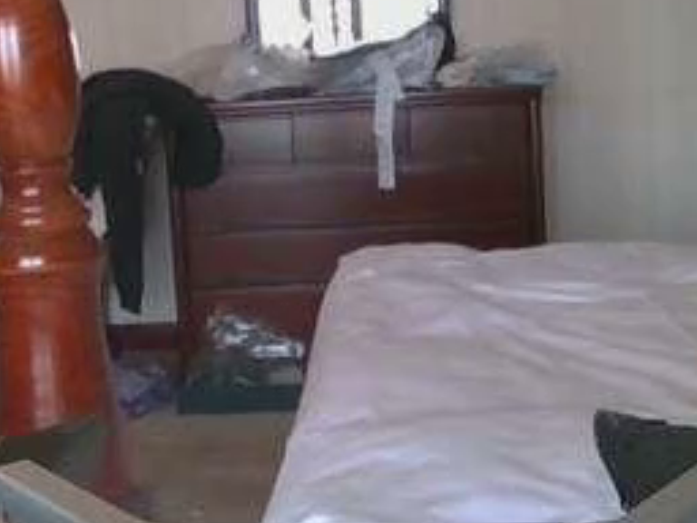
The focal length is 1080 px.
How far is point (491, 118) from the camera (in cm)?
328.0
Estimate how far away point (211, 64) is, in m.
3.42
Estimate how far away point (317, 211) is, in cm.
334.3
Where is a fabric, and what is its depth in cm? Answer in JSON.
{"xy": [123, 104], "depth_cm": 306.4}
